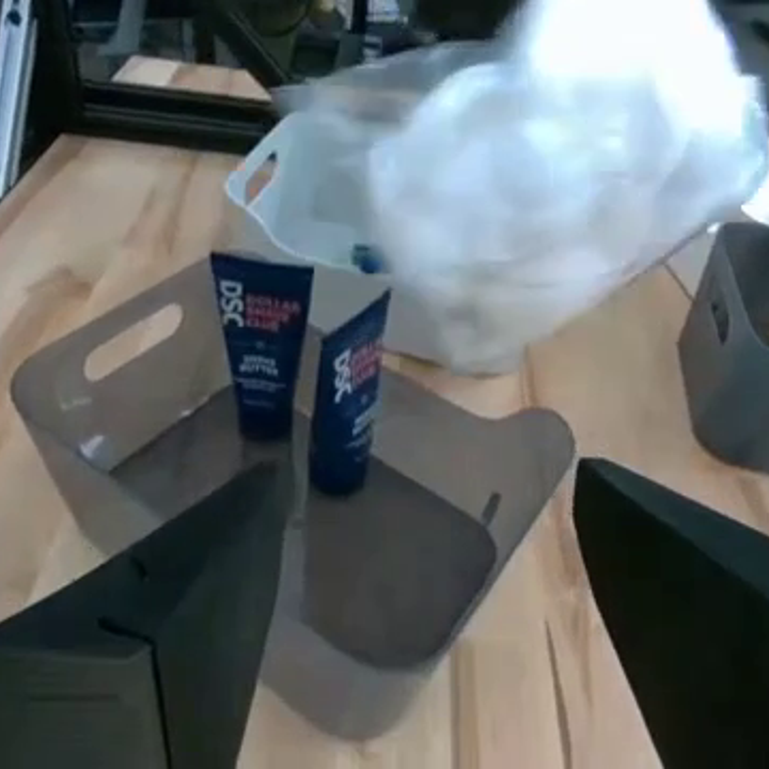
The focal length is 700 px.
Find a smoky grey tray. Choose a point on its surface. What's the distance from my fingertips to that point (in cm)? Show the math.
Where the fingertips would meet: at (445, 497), depth ≈ 10.9 cm
Smoky grey tray: at (398, 552), depth ≈ 32.1 cm
Forward = object depth − fingertip depth = 32.1 − 10.9 = 21.2 cm
Right of the fingertips ≈ -0.1 cm
Down from the fingertips ≈ 6.1 cm
Straight-line distance = √(forward² + right² + down²) = √(21.2² + (-0.1)² + 6.1²) = 22.1 cm
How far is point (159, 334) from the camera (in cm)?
34.8
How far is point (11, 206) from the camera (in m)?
0.495
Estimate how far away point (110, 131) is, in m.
0.581
